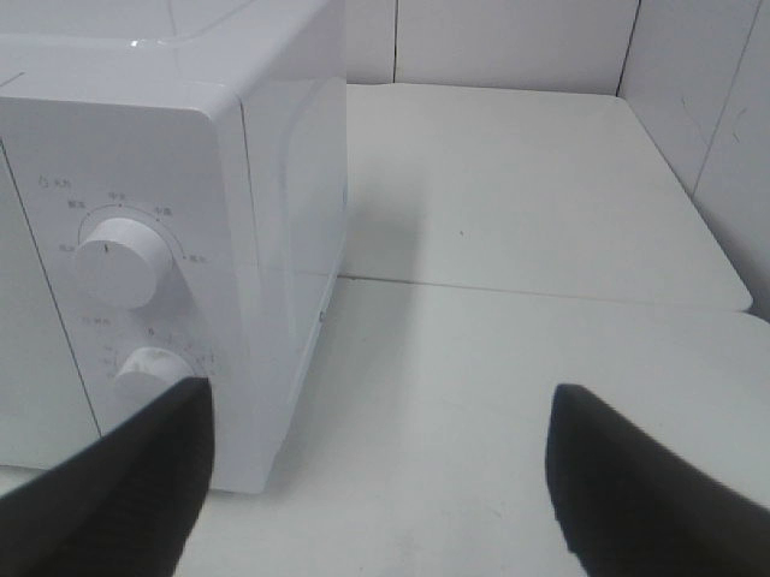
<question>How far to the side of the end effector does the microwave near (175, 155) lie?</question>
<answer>0.082 meters left, roughly.</answer>
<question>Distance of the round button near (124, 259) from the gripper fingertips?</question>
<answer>About 0.179 meters straight-line.</answer>
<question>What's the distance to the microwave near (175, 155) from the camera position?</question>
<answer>I'd estimate 0.245 meters.</answer>
